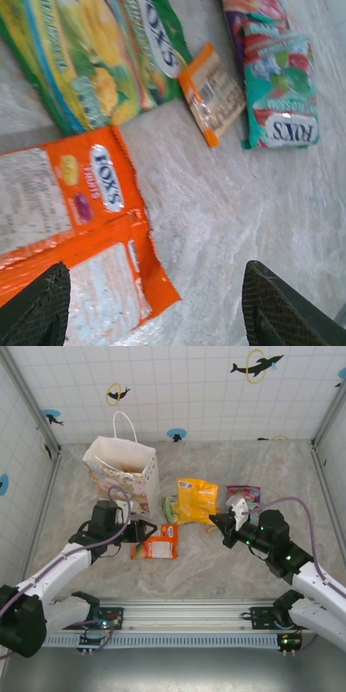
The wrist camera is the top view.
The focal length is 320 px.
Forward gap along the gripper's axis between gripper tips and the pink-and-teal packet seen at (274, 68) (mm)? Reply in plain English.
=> Close to 290 millimeters.
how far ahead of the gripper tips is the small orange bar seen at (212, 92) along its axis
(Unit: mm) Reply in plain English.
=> About 236 millimeters along the axis.
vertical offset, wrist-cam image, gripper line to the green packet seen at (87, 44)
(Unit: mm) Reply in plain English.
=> 48 millimeters up in the wrist view.
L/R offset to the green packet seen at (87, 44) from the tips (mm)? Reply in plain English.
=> 44 millimeters to the left to line up with the green packet seen at (87, 44).
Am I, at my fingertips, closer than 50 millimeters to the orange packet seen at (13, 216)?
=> No.
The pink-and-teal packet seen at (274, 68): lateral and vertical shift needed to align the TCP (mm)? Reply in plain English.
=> Approximately 129 millimeters to the right and 9 millimeters up.
